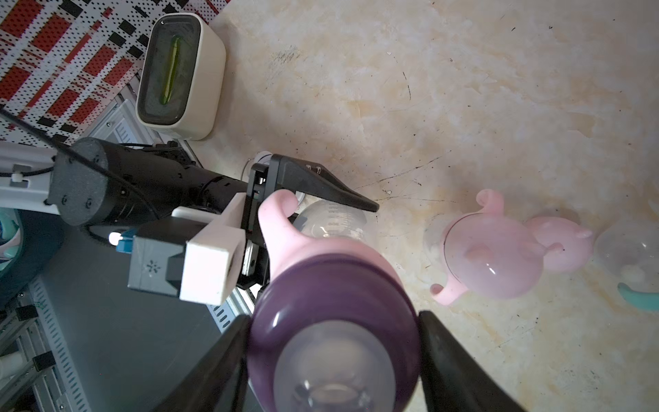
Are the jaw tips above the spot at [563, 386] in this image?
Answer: Yes
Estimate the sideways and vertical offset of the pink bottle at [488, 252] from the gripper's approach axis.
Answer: 118 mm right, 22 mm down
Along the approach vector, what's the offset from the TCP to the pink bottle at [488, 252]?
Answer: About 80 mm
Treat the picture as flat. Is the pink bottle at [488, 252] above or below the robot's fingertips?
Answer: Above
